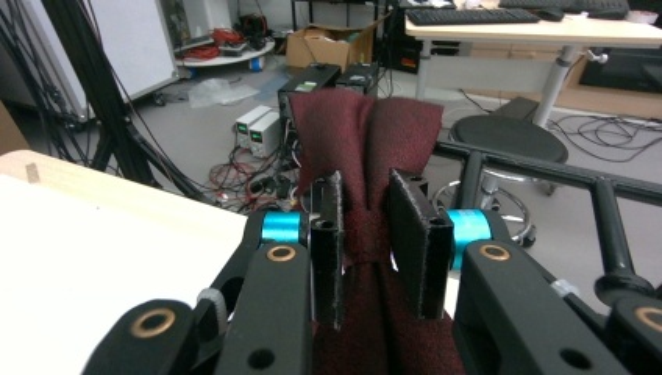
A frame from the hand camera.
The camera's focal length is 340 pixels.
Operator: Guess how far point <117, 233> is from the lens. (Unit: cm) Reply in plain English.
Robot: From where the picture was taken, point <117, 233> is about 37.4 centimeters away.
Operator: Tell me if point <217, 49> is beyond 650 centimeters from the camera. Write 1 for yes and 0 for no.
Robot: 0
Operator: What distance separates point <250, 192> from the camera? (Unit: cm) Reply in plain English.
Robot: Point <250, 192> lies at roughly 145.3 centimeters from the camera.
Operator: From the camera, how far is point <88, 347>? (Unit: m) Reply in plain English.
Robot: Seen from the camera, point <88, 347> lies at a depth of 0.271 meters.
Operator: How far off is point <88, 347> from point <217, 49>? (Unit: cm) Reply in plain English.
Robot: Between point <217, 49> and point <88, 347>, the distance is 275.3 centimeters.
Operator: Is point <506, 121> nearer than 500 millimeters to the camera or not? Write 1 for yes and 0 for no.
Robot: 0
